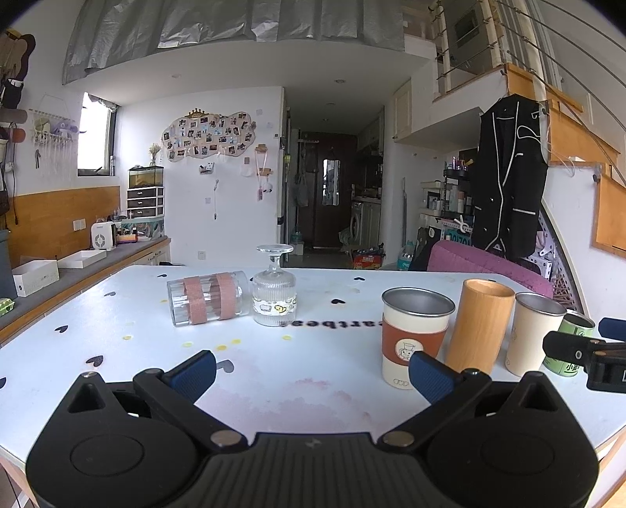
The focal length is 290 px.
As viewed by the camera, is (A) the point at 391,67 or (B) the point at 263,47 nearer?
(B) the point at 263,47

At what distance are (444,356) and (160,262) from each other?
2547 mm

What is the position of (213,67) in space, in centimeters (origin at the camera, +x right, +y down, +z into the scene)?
(-73.8, -163.5, 164.0)

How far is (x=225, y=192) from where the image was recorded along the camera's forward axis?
2467 millimetres

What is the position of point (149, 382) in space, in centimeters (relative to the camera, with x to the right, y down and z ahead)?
(-5.3, 3.2, 8.1)

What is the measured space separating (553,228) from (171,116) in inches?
116.28

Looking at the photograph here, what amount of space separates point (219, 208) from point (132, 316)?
2252 mm

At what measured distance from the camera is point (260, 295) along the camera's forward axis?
1.468 feet

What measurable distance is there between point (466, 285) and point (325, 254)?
390.8cm

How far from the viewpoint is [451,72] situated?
1.26 metres

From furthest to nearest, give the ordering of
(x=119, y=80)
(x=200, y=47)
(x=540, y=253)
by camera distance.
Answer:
(x=119, y=80) > (x=200, y=47) > (x=540, y=253)

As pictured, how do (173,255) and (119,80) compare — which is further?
(173,255)

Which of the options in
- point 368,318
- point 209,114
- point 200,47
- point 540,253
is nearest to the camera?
point 368,318

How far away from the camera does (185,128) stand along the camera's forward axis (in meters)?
2.24

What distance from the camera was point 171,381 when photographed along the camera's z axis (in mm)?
94

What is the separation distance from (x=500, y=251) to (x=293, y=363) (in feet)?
3.41

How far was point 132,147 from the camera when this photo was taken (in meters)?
2.23

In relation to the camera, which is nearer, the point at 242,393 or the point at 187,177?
the point at 242,393

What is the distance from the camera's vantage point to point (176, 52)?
4.259 feet

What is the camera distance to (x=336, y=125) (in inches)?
143.23

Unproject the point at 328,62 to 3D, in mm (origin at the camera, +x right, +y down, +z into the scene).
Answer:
(117, -1602, 1641)

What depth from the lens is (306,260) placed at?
3885 mm

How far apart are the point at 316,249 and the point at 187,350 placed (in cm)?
426.5
